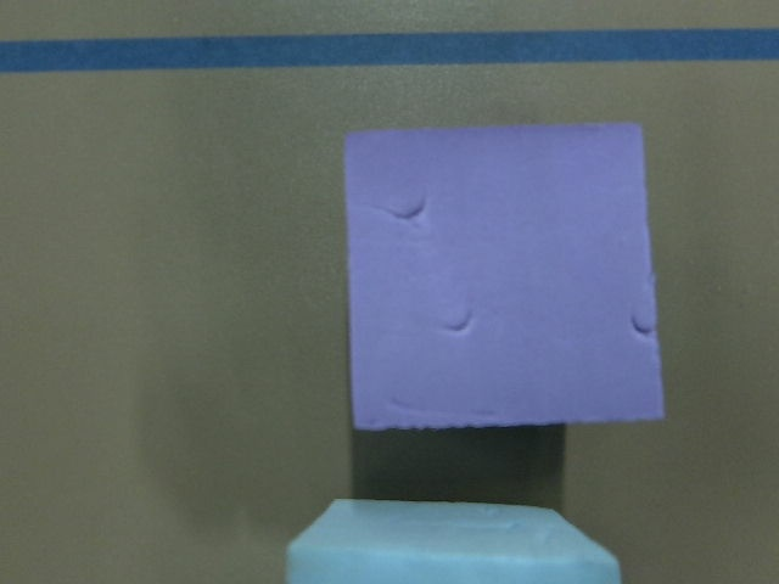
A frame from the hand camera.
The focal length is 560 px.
Operator: Please work out how wide the purple block at (502, 280) is. Round it.
Robot: ~0.06 m
Operator: How much distance separates the camera from the blue block at (363, 542)? Round it.
Robot: ~0.11 m
